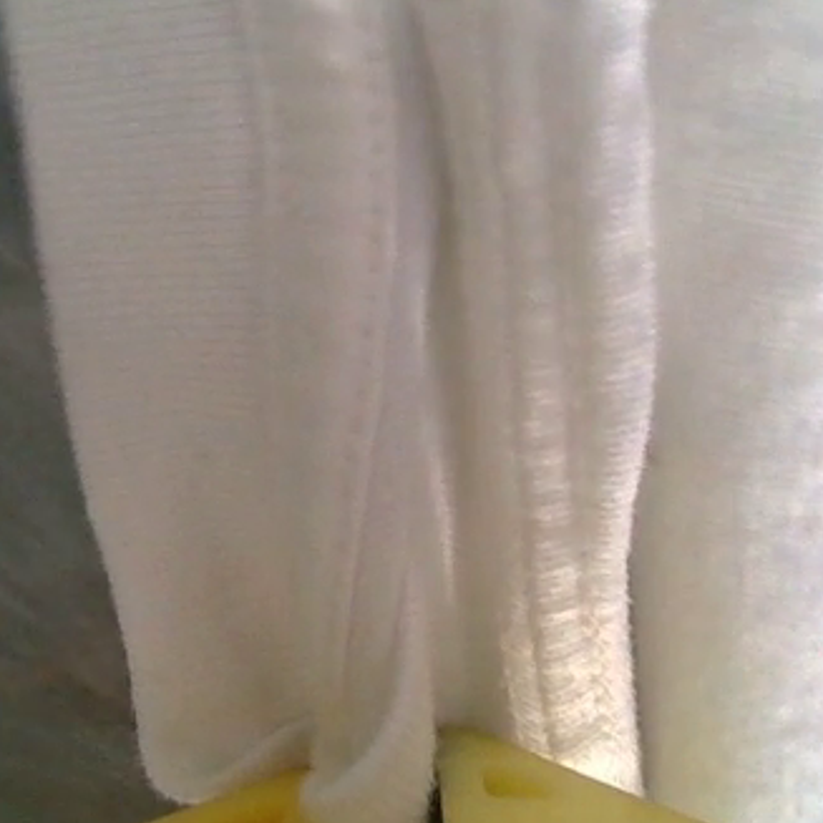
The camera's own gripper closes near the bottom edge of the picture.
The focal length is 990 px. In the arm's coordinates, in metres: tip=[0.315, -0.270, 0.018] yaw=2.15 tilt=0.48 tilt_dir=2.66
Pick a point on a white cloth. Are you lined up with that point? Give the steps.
White cloth: at (356, 225)
Spot straight below the gripper: (368, 773)
Error right in the image ≈ 0.000 m
Error up in the image ≈ 0.053 m
Image right, in the arm's axes = (cos(yaw), sin(yaw)) = (cos(2.15), sin(2.15)) = (-0.547, 0.837)
Image up, in the arm's axes = (-sin(yaw), cos(yaw)) = (-0.837, -0.547)
Move = error right × image right + error up × image up = 0.000 × (-0.547, 0.837) + 0.053 × (-0.837, -0.547) = (-0.044, -0.029) m
Goal = tip + move = (0.315, -0.270) + (-0.044, -0.029) = (0.271, -0.299) m
Length of the move = √((-0.044)² + (-0.029)²) = 0.053 m
Lined up (within 0.02 m)? 0.053 ≥ 0.02, so no
